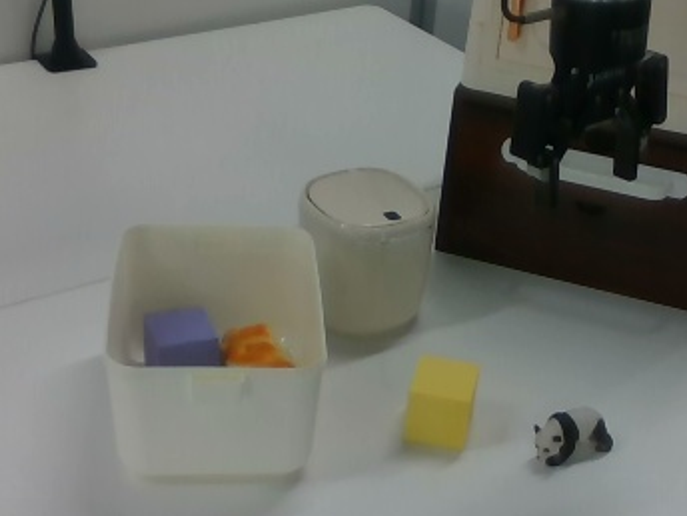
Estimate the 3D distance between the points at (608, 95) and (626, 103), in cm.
1.7
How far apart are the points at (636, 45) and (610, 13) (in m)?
0.04
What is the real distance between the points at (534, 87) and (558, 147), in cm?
5.2
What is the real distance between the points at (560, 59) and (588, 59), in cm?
2.4
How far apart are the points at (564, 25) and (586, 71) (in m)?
0.04
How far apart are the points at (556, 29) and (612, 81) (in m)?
0.06
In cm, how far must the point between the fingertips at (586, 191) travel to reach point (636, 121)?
6.9
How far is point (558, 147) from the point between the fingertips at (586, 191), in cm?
7.3
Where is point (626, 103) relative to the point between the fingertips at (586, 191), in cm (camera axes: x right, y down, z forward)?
2.5, -6.5, -4.2
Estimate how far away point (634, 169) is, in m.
1.00
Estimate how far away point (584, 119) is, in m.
0.93
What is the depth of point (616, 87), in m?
0.95
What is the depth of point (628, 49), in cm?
90.3
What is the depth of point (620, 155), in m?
1.01
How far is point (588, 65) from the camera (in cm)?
90.8
